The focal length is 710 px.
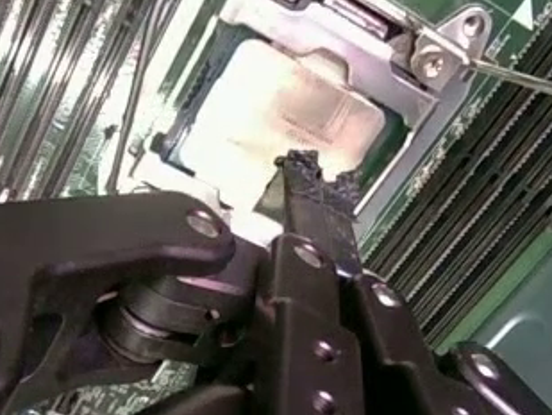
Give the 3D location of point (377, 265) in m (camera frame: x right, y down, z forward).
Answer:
(0.030, 0.017, 0.210)

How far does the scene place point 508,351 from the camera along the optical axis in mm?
214

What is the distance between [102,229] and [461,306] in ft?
0.486

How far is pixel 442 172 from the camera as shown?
0.198 m

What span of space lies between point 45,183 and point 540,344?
147 millimetres

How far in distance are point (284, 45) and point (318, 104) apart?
17mm

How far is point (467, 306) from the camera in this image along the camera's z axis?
0.220 meters

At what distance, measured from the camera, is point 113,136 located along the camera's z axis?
0.189 m

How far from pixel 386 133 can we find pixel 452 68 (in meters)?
0.022

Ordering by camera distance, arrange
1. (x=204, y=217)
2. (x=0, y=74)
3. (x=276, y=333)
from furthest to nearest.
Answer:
1. (x=0, y=74)
2. (x=204, y=217)
3. (x=276, y=333)

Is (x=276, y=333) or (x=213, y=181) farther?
(x=213, y=181)

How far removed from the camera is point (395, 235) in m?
0.206

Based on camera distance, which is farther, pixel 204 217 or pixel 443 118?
pixel 443 118

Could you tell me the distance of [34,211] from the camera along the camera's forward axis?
94 mm

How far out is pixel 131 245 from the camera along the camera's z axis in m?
0.098

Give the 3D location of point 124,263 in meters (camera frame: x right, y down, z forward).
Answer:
(-0.021, 0.008, 0.096)

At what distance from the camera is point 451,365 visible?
0.388 feet

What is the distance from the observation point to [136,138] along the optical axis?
0.620 ft

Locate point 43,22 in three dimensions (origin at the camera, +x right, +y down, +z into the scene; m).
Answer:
(-0.056, -0.045, 0.173)

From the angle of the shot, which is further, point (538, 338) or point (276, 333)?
point (538, 338)

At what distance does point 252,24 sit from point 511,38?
6.6cm

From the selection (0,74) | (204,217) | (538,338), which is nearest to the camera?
(204,217)
